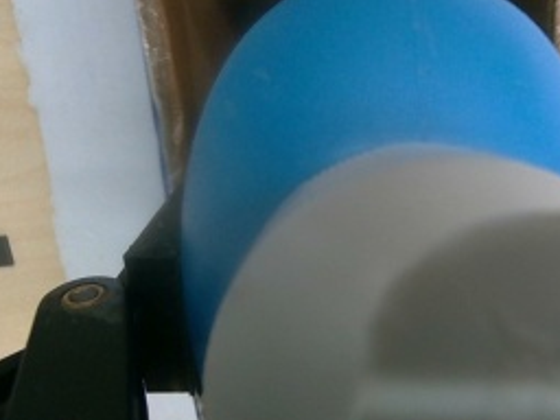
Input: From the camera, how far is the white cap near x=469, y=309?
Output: 5.8 centimetres
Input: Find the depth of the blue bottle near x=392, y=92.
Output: 7.7 centimetres
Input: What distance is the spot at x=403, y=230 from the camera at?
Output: 6.2 centimetres
